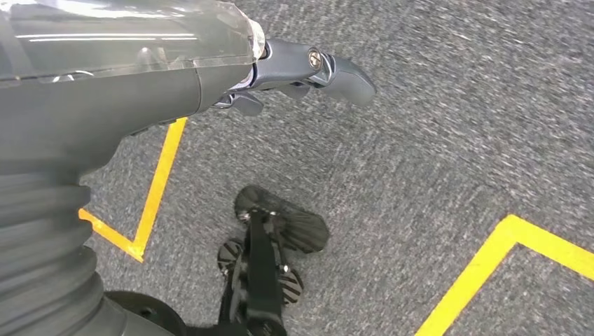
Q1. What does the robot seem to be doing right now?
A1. No clear task is under way; its hand appears to be held empty above the floor.

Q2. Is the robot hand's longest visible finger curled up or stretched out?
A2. Mostly stretched out

Q3. Looking at this photo, what's the depth of the grey carpet located at x=456, y=140, in cm? A rough figure will do. Just the number.
A3. 37

Q4. What's the distance to point x=222, y=185 from the camera position, in cm? A rough figure will do. Just the number.
A4. 49

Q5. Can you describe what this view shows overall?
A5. The view looks down at a speckled grey carpet marked with yellow angled lines. A grey robotic arm with a ribbed section and a mechanical hand reaches in from the left. A black post-like object with rounded dark parts around its base stands near the bottom centre.

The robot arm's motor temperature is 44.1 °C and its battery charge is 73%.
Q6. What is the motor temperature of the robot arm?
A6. 44.1 °C

